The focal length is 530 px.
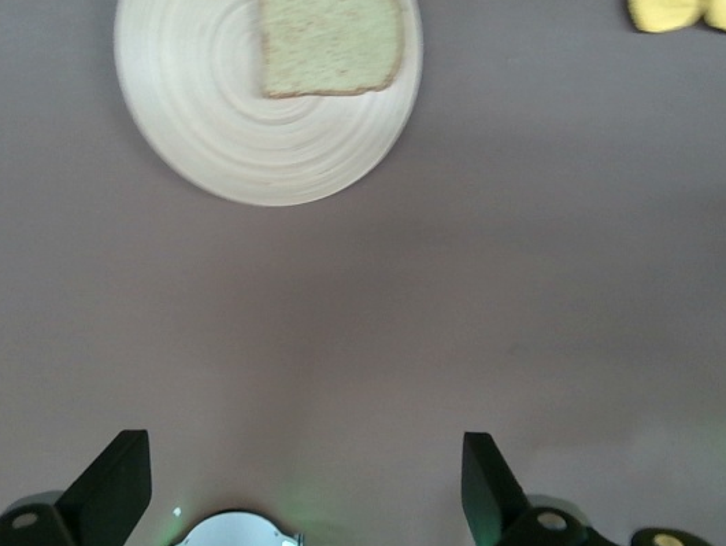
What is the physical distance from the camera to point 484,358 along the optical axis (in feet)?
2.46

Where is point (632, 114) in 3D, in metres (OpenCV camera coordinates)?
(0.333, -0.196, 0.665)

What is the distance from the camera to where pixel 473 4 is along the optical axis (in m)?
0.59

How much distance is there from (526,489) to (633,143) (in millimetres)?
541

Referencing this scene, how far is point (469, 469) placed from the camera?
0.14 meters

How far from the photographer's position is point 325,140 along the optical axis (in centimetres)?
58.7

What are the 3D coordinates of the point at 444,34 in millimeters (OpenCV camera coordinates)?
(91, -266, 592)

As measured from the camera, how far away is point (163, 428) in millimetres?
687

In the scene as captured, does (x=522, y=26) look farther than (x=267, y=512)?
No

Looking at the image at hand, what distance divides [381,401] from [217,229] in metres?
0.33

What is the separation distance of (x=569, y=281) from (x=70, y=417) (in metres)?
0.68

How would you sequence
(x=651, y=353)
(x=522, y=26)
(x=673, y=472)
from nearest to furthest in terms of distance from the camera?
1. (x=522, y=26)
2. (x=651, y=353)
3. (x=673, y=472)

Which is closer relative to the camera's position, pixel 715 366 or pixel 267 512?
pixel 267 512

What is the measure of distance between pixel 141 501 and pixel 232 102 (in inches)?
19.27

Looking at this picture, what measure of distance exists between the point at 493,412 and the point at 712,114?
48.9 cm

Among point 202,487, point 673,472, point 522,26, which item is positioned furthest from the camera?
point 673,472

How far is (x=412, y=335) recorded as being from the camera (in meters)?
0.71

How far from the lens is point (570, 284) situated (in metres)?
0.73

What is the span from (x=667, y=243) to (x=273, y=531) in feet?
2.26

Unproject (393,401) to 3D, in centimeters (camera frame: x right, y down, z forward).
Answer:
(4.2, 17.8, 74.4)

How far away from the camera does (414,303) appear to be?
0.70 metres

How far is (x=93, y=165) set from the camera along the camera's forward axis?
56.1 cm

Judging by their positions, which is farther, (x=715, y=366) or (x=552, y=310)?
(x=715, y=366)
